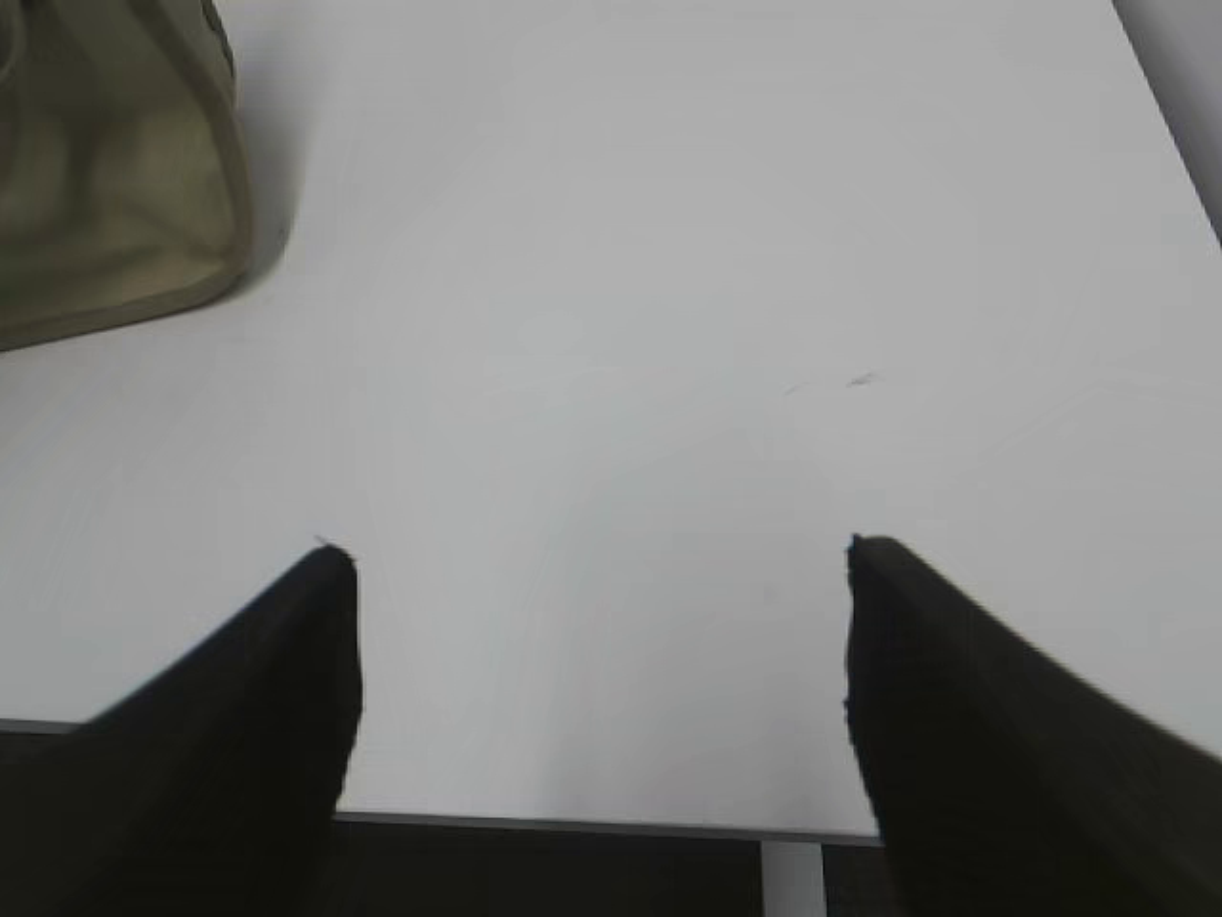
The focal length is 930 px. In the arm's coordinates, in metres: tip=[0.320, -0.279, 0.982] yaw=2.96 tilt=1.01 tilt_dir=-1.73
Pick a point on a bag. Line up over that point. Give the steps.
Bag: pixel (115, 161)
Where the gripper would land: (618, 884)
Offset right in the picture ≈ -0.218 m
Offset up in the picture ≈ 0.291 m
Picture right, in the arm's axes = (cos(yaw), sin(yaw)) = (cos(2.96), sin(2.96)) = (-0.984, 0.181)
Picture up, in the arm's axes = (-sin(yaw), cos(yaw)) = (-0.181, -0.984)
Move = offset right · picture right + offset up · picture up = -0.218 · (-0.984, 0.181) + 0.291 · (-0.181, -0.984) = (0.162, -0.326) m
Target = tip + move = (0.320, -0.279) + (0.162, -0.326) = (0.482, -0.605) m
Length of the move = √(0.162² + (-0.326)²) = 0.364 m
Already lined up (within 0.02 m)? 0.364 ≥ 0.02, so no
